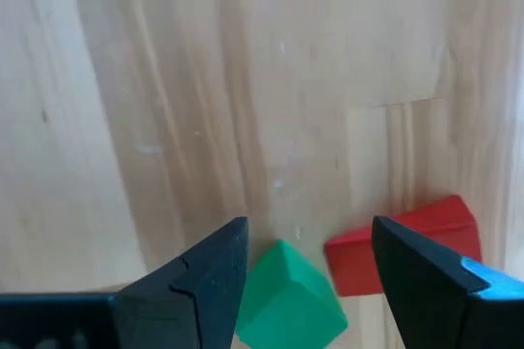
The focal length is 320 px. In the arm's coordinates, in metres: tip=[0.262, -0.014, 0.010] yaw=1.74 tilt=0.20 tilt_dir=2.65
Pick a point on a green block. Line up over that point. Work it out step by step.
Green block: pixel (288, 297)
Where the gripper would land: (301, 206)
Error right in the image ≈ -0.010 m
Error up in the image ≈ -0.023 m
Image right, in the arm's axes = (cos(yaw), sin(yaw)) = (cos(1.74), sin(1.74)) = (-0.168, 0.986)
Image up, in the arm's axes = (-sin(yaw), cos(yaw)) = (-0.986, -0.168)
Move = error right * image right + error up * image up = -0.010 * (-0.168, 0.986) + (-0.023) * (-0.986, -0.168) = (0.024, -0.006) m
New position = tip + move = (0.262, -0.014) + (0.024, -0.006) = (0.286, -0.020) m
Distance to move = sqrt(0.024^2 + (-0.006)^2) = 0.025 m
Already lined up (within 0.02 m)? 0.025 >= 0.02, so no
